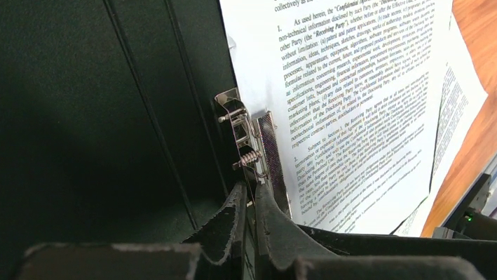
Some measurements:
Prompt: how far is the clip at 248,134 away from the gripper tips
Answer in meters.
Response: Approximately 0.027 m.

